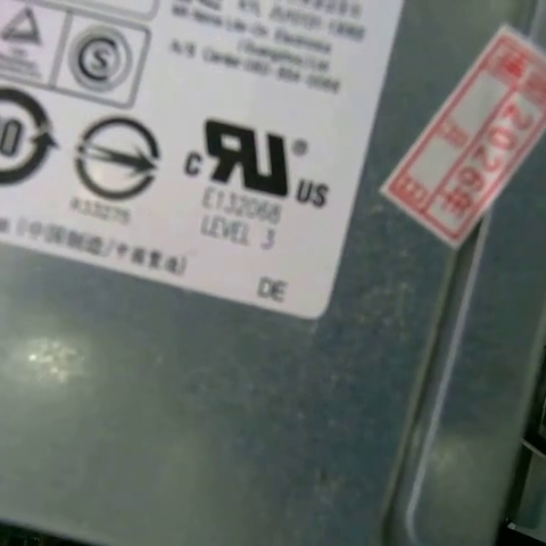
If you had to point to where the grey metal box at pixel [181, 388] isn't, would you point right or left of centre? Answer: right
Pushing the grey metal box at pixel [181, 388] from its right side in the image, would it travel toward the middle or the edge of the photo? Answer: the edge
